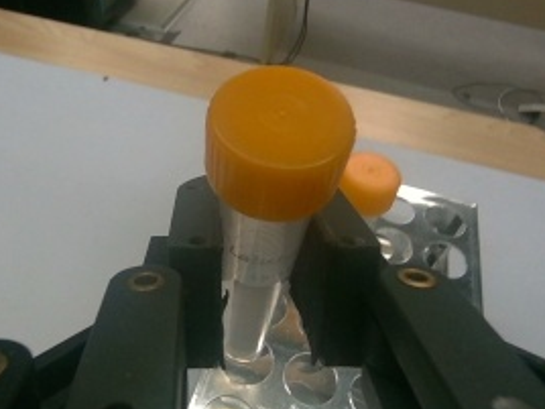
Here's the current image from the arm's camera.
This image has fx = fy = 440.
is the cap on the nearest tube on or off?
The cap is on the tube.
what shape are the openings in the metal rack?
The openings in the rack are round.
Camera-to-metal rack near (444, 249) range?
20.6 cm.
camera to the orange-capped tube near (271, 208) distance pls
6.4 cm.
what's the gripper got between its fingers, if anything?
It's holding a clear plastic tube with an orange screw cap.
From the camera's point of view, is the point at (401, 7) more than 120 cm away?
Yes.
